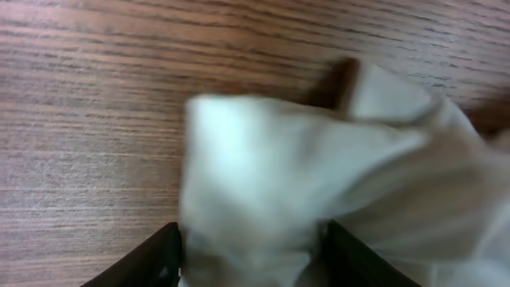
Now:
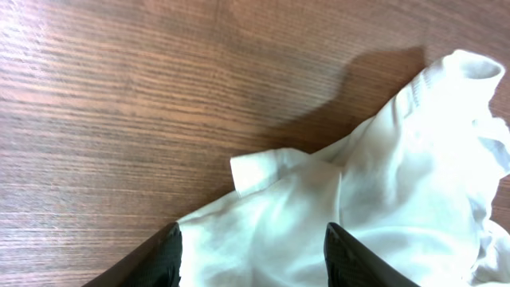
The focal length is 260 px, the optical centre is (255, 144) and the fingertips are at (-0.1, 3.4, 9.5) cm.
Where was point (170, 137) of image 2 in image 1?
[174, 69]
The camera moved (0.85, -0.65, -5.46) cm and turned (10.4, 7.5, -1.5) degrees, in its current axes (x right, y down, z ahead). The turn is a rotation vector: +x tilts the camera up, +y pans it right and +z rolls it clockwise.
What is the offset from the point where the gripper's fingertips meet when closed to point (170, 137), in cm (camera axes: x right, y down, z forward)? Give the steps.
Same point in image 1: (174, 69)
Lens distortion: small
With the camera's turn undone = (174, 69) rotated by (-10.4, -7.5, 1.5) degrees = (140, 113)
Parallax in x = 140 − 170 = -30 px
Pixels from centre = 140 − 255 = -115 px
Depth = (focal length × move right − pixels from centre × move ahead) / parallax = (260 × 0.85 − (-115) × (-5.46)) / (-30) = (221 − 627.9) / (-30) = -406.9 / (-30) = 13.6 cm
Right of the camera = (x − centre x) × depth / focal length = (170 − 255) × 13.6 / 260 = -4.4 cm
Down from the camera = (y − centre y) × depth / focal length = (137 − 144) × 13.6 / 260 = -0.4 cm
From the fingertips = (right, down, depth) − fingertips = (-4.4, -0.4, 13.6) − (-0.1, 3.4, 9.5) = (-4.3, -3.8, 4.1) cm
Between the fingers? no
